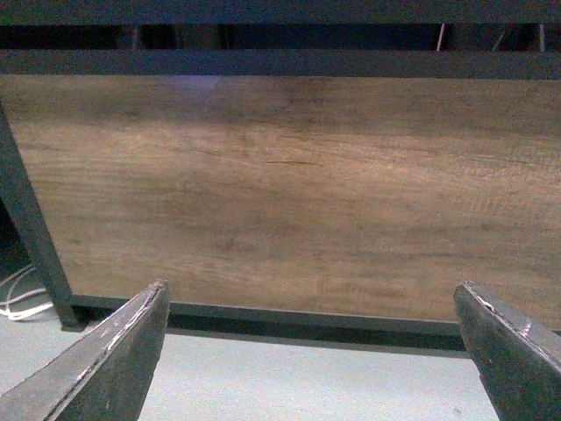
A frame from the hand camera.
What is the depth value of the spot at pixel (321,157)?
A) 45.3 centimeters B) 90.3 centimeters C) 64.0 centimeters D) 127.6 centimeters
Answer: A) 45.3 centimeters
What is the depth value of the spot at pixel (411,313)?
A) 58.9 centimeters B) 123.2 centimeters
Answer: A) 58.9 centimeters
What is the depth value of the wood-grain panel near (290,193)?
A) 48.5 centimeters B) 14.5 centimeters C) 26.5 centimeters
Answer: A) 48.5 centimeters
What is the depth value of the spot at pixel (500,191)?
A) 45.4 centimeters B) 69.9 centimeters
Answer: A) 45.4 centimeters
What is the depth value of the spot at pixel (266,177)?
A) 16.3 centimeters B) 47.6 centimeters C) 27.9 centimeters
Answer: B) 47.6 centimeters
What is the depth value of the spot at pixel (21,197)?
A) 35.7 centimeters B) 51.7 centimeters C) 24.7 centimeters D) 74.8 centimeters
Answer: B) 51.7 centimeters
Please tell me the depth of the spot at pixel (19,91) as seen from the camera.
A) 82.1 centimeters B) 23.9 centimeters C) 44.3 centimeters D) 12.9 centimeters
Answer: C) 44.3 centimeters
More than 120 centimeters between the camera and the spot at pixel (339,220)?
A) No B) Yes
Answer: A) No
